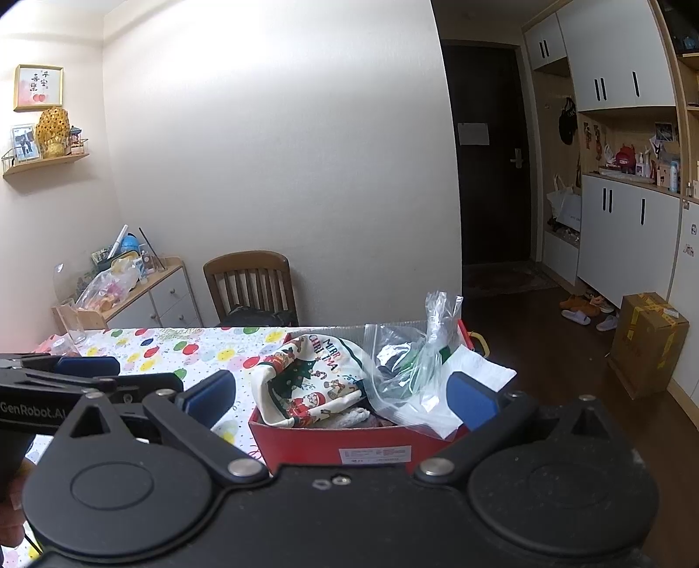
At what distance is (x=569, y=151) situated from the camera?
2.078 metres

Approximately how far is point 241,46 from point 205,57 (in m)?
0.167

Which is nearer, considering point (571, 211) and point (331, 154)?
point (331, 154)

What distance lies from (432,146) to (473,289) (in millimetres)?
1505

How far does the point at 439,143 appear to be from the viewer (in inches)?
43.46

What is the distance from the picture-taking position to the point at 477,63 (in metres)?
2.054

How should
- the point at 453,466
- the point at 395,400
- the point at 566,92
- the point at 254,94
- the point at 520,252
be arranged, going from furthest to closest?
the point at 520,252, the point at 566,92, the point at 254,94, the point at 395,400, the point at 453,466

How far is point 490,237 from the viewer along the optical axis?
2.660 metres

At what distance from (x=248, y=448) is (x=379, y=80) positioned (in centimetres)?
122.8

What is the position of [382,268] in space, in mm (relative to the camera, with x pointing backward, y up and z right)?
(-1327, 119, 156)

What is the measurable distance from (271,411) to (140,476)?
0.954ft

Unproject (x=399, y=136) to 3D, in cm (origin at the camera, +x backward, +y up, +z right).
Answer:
(-110.7, 60.9, 20.7)

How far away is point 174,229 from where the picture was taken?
132.9 cm

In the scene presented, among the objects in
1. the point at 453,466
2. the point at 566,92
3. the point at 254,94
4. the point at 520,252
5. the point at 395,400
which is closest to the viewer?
the point at 453,466

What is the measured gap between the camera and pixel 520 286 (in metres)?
2.310

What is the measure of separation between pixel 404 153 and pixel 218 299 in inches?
39.95

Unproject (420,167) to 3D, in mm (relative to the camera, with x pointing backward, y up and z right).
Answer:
(-1147, 499, 293)

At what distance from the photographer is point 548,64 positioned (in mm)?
1614

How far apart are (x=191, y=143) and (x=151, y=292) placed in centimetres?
64.9

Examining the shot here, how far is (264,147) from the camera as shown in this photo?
116.2cm

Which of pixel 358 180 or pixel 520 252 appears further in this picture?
pixel 520 252

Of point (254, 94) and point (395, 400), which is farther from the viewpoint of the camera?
point (254, 94)

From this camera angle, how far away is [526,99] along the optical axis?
2.084m
